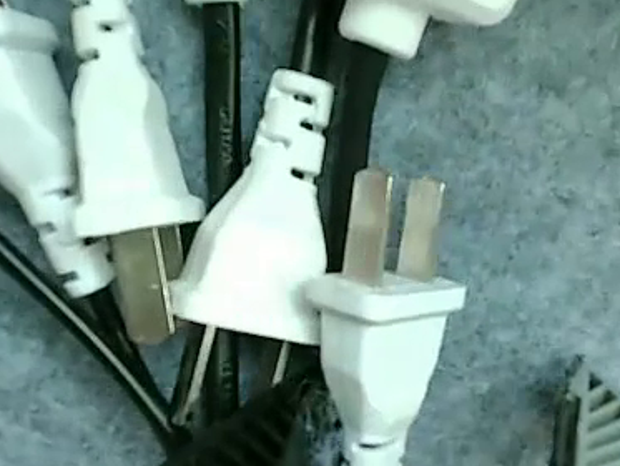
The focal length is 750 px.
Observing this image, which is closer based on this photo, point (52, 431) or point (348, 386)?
point (348, 386)

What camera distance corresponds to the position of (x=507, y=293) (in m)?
0.116

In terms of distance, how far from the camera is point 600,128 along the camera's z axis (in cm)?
11.4

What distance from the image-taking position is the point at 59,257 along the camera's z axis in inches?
4.19

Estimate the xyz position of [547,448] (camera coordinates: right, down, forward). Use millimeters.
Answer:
(39, 35, 118)

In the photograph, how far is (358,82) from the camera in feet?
0.365

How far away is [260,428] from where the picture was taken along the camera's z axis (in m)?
0.108

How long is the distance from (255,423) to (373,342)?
2.4 centimetres

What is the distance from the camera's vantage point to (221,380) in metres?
0.114

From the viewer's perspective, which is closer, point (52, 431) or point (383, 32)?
point (383, 32)

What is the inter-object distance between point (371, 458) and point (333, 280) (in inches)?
1.04

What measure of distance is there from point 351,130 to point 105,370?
0.051 m

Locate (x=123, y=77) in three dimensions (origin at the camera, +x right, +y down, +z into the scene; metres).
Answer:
(-0.024, -0.020, 0.102)

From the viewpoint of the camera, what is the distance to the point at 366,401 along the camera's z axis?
0.328 feet

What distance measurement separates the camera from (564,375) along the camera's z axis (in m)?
0.117

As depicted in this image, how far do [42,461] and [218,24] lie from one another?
74mm

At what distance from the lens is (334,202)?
115mm

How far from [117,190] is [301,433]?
45 millimetres

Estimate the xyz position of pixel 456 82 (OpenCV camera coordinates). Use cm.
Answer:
(2.2, -2.3, 11.5)
